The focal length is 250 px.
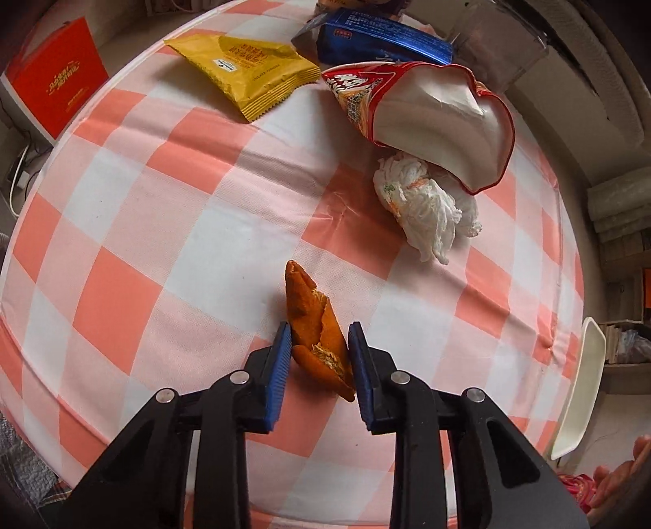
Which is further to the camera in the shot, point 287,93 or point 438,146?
point 287,93

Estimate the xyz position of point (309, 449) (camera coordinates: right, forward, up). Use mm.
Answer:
(-6, 113, -100)

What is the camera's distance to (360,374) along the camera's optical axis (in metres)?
0.09

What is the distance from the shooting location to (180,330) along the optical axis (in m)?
0.11

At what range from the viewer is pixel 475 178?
0.12 meters

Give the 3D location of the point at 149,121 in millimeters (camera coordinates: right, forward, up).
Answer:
(-121, 124, 105)

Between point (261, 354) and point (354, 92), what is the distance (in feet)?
0.46

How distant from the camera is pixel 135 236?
0.11 meters

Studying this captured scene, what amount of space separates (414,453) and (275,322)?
0.09 metres

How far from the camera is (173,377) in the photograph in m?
0.11

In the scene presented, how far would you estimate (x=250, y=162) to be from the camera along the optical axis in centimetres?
13.3

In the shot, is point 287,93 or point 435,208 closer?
point 435,208

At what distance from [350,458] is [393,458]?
3.1 cm

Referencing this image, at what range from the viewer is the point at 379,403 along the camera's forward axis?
0.07 metres

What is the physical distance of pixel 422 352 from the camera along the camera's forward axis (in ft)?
0.45

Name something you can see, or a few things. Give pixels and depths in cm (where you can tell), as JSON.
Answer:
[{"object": "crumpled white tissue", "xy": [423, 207], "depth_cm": 11.4}, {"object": "flat yellow snack packet", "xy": [248, 68], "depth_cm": 13.8}, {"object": "blue box", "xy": [382, 41]}, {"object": "checkered tablecloth", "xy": [195, 227], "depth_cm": 12.1}, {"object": "orange peel", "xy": [315, 330], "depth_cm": 11.2}, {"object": "torn red snack bag", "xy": [427, 118], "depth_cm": 9.9}]

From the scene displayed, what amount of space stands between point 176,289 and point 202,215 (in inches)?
1.64
